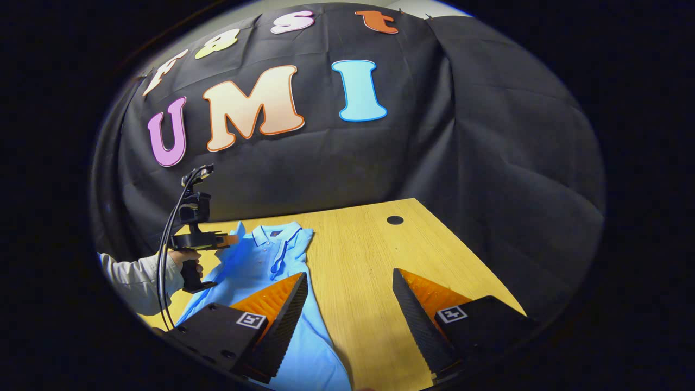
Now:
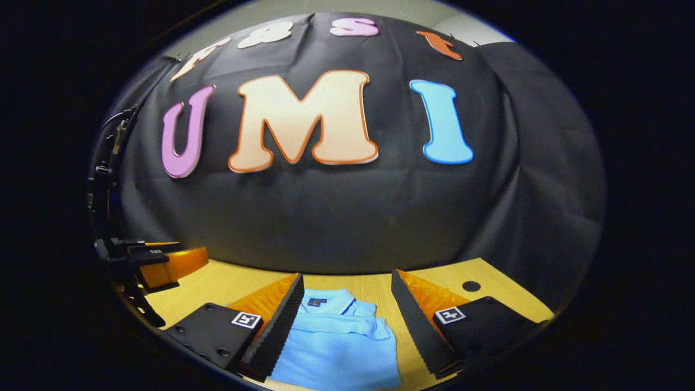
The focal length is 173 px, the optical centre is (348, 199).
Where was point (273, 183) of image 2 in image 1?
[239, 153]
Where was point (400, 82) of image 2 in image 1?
[324, 65]
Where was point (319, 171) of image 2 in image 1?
[267, 140]
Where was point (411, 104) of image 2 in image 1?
[332, 81]
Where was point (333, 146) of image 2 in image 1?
[272, 122]
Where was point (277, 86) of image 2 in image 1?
[230, 89]
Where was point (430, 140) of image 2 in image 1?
[345, 106]
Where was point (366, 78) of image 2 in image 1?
[294, 69]
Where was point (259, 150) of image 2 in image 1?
[226, 134]
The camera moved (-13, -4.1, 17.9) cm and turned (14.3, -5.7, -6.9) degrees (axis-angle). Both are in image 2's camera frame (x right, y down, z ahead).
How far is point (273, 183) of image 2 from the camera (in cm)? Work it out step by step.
Match in image 1: (239, 153)
Lens distortion: too large to triangulate
Depth by eye ≈ 36.9 cm
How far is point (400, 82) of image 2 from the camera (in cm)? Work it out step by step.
Match in image 1: (324, 65)
Lens distortion: too large to triangulate
Depth by eye ≈ 36.3 cm
